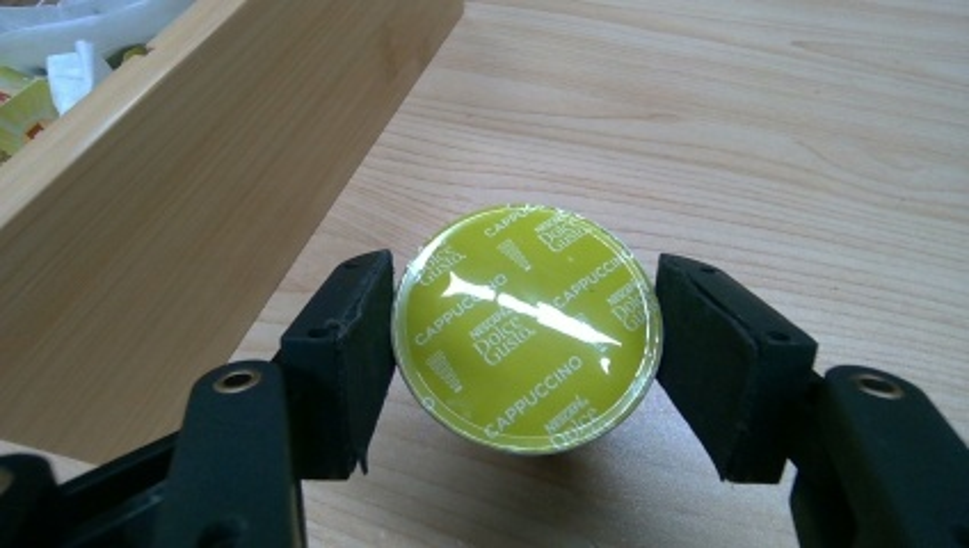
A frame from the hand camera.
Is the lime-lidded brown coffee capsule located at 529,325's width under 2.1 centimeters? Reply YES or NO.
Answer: NO
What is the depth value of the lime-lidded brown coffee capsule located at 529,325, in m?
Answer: 0.086 meters
